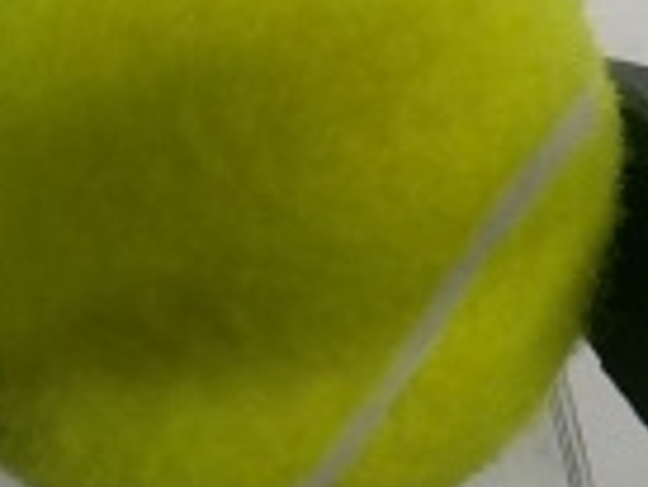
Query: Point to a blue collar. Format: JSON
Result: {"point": null}
Query: Let me know the depth of the spot at (x=541, y=92). Report lengths in centimetres. Format: JSON
Result: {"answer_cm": 6.9}
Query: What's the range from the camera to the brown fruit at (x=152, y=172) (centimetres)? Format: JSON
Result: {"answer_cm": null}
Query: what depth is the tennis ball at (x=238, y=158) at
Report lengths in centimetres. Format: JSON
Result: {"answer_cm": 6.3}
